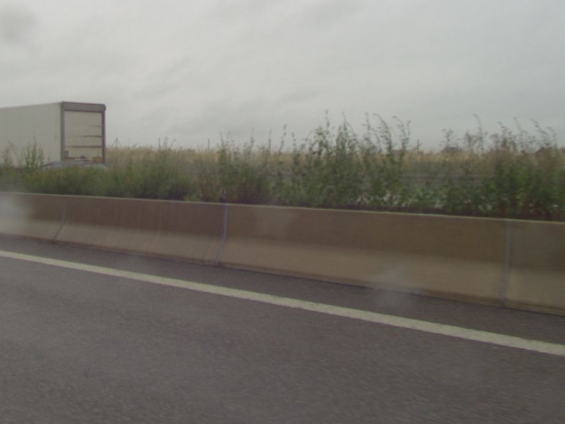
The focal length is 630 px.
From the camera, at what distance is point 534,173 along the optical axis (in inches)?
291

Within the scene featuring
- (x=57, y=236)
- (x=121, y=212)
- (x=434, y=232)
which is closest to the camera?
(x=434, y=232)

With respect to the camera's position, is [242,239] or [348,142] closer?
[242,239]

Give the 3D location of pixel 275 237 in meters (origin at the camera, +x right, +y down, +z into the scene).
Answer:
(-0.10, 0.31, 8.05)

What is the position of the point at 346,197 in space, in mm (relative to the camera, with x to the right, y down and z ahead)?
(800, -193, 8419)

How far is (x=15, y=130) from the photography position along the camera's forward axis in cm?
2935

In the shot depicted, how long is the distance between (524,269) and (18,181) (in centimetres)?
1002

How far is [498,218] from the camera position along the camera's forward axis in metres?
6.67

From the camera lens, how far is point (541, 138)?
765 cm

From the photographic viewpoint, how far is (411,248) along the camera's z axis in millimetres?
7093

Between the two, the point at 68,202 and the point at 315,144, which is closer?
the point at 315,144

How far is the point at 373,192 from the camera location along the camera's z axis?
354 inches

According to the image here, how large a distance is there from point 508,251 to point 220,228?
3587 mm

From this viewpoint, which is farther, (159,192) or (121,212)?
(159,192)

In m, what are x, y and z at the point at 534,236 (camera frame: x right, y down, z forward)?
(2.36, 0.20, 6.50)

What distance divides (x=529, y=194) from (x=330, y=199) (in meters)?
2.23

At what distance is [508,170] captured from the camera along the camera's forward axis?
737 cm

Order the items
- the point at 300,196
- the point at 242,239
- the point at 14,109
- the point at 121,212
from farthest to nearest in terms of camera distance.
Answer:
the point at 14,109 → the point at 121,212 → the point at 300,196 → the point at 242,239

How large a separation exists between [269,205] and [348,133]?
1.48 meters

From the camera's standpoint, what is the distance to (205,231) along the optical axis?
867cm

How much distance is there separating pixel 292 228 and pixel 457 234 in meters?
1.96

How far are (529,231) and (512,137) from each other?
7.41ft

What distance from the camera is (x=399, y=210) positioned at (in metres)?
8.21
